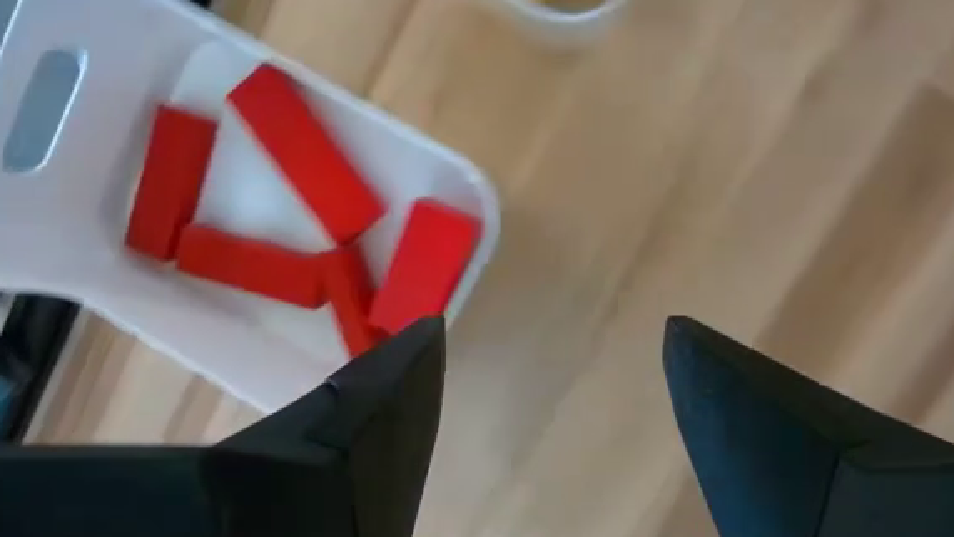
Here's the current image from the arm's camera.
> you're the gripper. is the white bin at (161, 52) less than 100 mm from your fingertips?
No
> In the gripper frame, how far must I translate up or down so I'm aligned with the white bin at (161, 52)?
Up by 56 mm
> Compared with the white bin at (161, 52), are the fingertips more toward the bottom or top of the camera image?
Bottom
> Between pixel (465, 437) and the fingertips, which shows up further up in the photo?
The fingertips
